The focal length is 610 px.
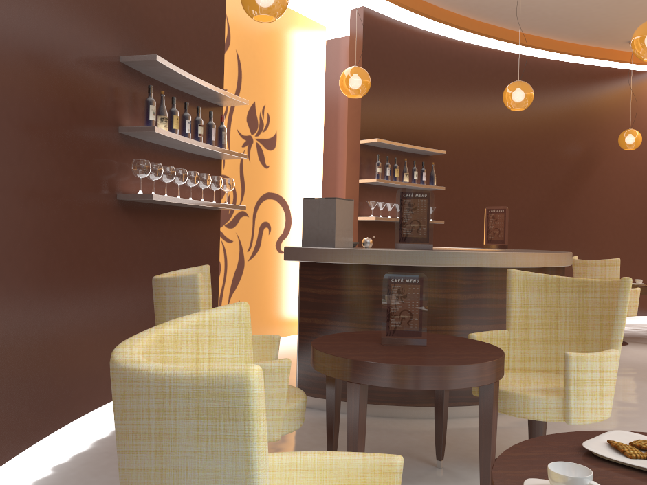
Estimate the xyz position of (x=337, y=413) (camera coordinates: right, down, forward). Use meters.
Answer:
(0.07, 0.85, 3.05)

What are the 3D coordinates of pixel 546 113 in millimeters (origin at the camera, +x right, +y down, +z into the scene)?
(3179, -1850, 8726)

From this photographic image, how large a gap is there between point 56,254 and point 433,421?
98.0 inches

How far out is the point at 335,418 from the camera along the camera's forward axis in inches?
119

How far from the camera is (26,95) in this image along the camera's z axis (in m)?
2.86

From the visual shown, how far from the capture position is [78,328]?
3431mm

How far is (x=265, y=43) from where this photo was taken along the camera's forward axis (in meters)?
6.69

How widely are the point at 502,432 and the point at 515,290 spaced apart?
0.95m

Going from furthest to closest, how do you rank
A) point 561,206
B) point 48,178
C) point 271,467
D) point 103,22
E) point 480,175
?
point 561,206
point 480,175
point 103,22
point 48,178
point 271,467

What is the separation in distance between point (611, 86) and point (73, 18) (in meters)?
8.16

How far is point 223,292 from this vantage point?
625cm

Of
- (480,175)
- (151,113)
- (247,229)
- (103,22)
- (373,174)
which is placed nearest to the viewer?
(103,22)

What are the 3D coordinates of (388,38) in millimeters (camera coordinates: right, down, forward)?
(764, -2412, 7210)

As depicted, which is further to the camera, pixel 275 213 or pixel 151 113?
pixel 275 213

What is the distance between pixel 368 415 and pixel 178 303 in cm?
207

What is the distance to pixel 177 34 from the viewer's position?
4487 millimetres

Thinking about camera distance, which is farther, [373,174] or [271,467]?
[373,174]

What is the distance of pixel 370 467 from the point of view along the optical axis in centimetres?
137

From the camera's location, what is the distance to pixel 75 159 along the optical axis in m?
3.36

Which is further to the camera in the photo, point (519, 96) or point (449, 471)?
point (519, 96)

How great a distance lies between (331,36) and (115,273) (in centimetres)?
547

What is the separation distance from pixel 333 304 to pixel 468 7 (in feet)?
16.3

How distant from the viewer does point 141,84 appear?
4069 millimetres
